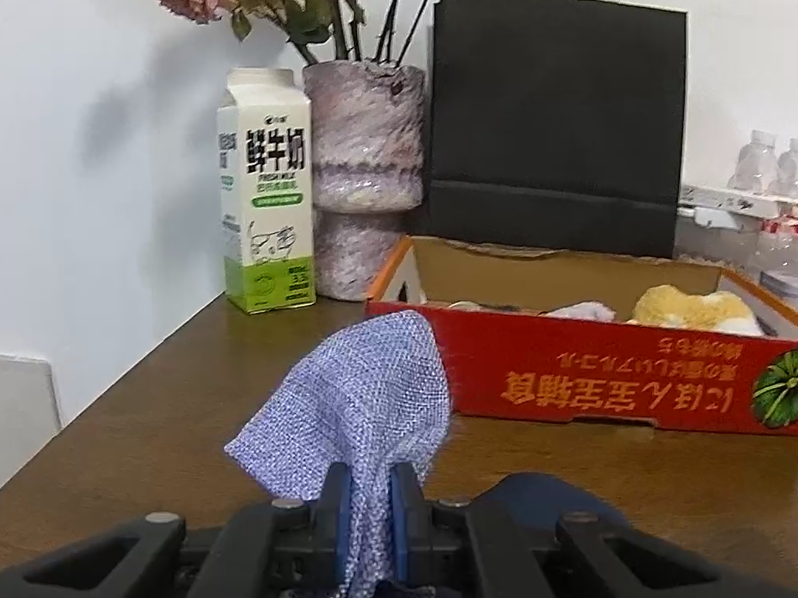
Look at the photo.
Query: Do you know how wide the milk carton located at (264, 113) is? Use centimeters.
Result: 8.6 cm
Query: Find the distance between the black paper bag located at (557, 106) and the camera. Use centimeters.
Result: 50.5 cm
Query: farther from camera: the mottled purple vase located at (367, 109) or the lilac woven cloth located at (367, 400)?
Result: the mottled purple vase
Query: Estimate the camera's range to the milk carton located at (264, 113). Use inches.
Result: 19.5 in
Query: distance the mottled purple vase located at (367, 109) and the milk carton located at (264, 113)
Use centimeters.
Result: 9.7 cm
